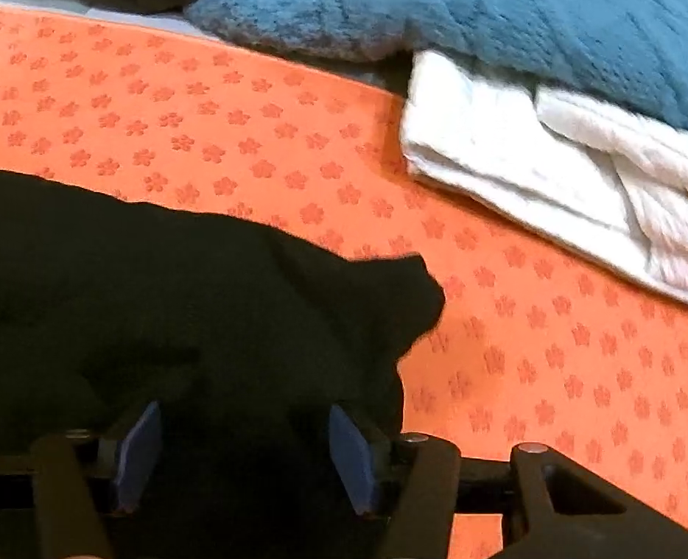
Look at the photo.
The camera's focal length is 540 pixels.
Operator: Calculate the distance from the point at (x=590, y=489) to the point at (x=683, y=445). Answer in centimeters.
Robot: I'd say 22.8 cm.
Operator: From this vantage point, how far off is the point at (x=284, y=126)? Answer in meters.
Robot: It's roughly 0.287 m from the lens.
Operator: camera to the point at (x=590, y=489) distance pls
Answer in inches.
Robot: The depth is 3.1 in.
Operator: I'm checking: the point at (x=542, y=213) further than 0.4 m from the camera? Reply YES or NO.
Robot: NO
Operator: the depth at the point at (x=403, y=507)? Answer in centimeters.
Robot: About 7.4 cm.
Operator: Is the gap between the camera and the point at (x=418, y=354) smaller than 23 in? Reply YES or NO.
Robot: YES
